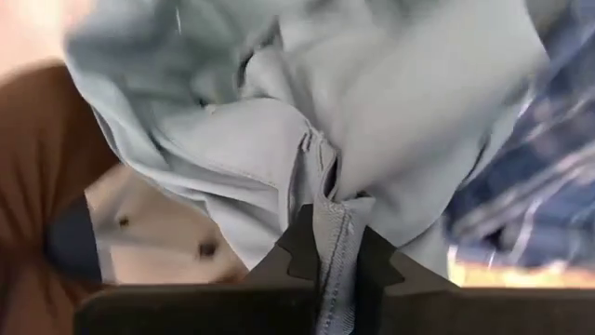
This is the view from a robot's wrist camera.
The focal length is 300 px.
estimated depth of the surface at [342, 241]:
7.0 cm
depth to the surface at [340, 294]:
7.0 cm
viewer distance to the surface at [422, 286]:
5.7 cm
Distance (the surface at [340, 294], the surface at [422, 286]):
2.1 cm
